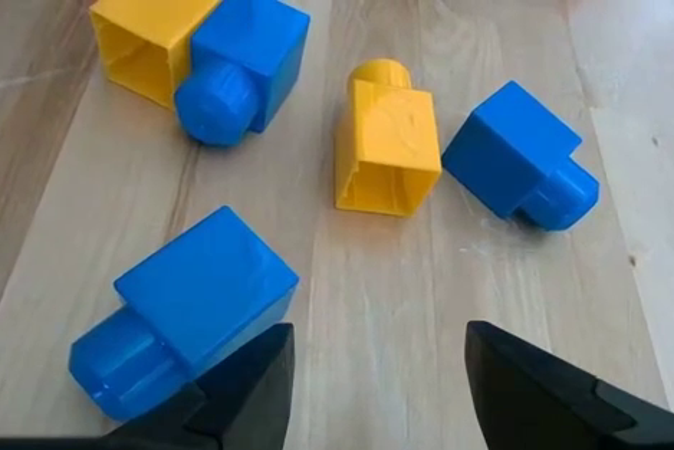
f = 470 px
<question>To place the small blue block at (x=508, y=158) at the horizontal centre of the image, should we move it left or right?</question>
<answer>left</answer>
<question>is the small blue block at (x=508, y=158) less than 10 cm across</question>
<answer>yes</answer>
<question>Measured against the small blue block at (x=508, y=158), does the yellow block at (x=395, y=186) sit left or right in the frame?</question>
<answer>left</answer>
